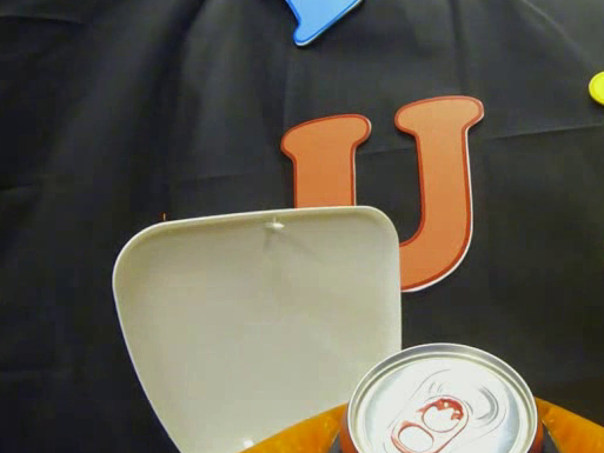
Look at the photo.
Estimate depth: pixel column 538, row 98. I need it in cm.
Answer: Along the camera's viewing axis, pixel column 538, row 98 is 38 centimetres out.
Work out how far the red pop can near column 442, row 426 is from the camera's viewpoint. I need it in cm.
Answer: The range from the camera to the red pop can near column 442, row 426 is 10 centimetres.
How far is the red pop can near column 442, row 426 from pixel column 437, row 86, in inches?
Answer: The vector from the red pop can near column 442, row 426 to pixel column 437, row 86 has a length of 19 inches.
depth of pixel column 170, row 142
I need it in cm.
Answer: From the viewpoint of this photo, pixel column 170, row 142 is 71 centimetres away.
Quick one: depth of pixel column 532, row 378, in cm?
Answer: Relative to the camera, pixel column 532, row 378 sits at a depth of 38 centimetres.
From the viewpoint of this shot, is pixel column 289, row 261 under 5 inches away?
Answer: no
